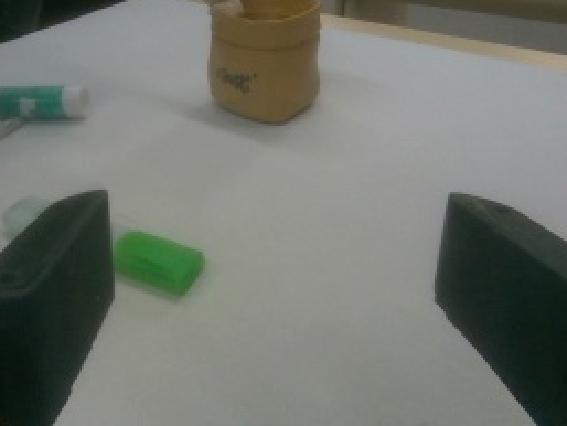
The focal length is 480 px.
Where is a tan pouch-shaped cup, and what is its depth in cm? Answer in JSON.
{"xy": [265, 40], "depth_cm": 31.7}
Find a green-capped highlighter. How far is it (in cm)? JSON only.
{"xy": [155, 259], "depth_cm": 23.0}
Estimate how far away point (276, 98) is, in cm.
33.7
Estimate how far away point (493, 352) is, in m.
0.083
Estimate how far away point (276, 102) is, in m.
0.340
